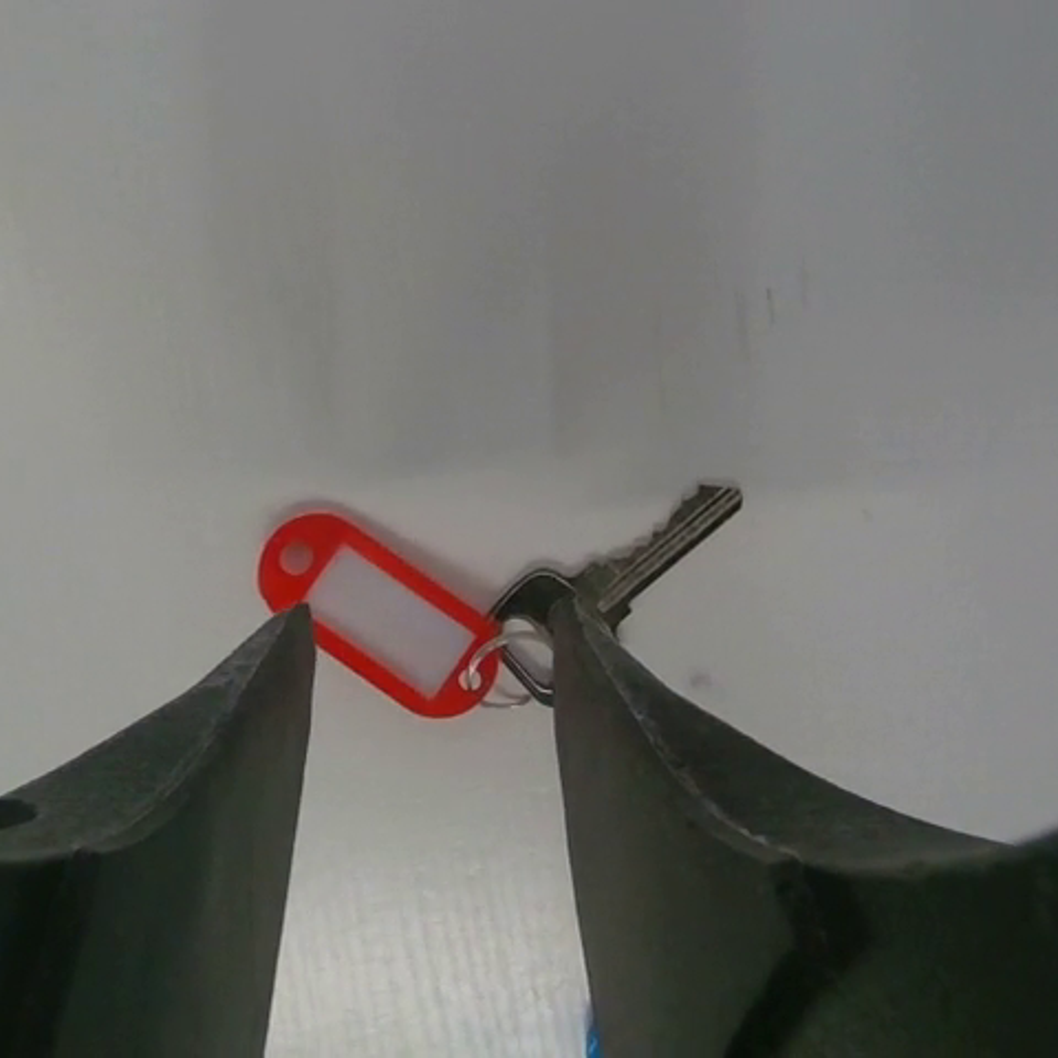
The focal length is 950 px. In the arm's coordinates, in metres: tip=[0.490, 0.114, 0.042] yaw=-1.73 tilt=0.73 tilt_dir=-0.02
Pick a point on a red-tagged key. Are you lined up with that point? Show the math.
Red-tagged key: pixel (395, 627)
Spot straight below the gripper: (451, 591)
Gap right in the image ≈ -0.011 m
Gap up in the image ≈ -0.008 m
Image right, in the arm's axes = (cos(yaw), sin(yaw)) = (cos(-1.73), sin(-1.73)) = (-0.159, -0.987)
Image up, in the arm's axes = (-sin(yaw), cos(yaw)) = (0.987, -0.159)
Move = gap right × image right + gap up × image up = -0.011 × (-0.159, -0.987) + (-0.008) × (0.987, -0.159) = (-0.006, 0.012) m
Goal = tip + move = (0.490, 0.114) + (-0.006, 0.012) = (0.484, 0.126) m
Length of the move = √((-0.006)² + 0.012²) = 0.013 m
Lined up (within 0.02 m)? 0.013 < 0.02, so yes
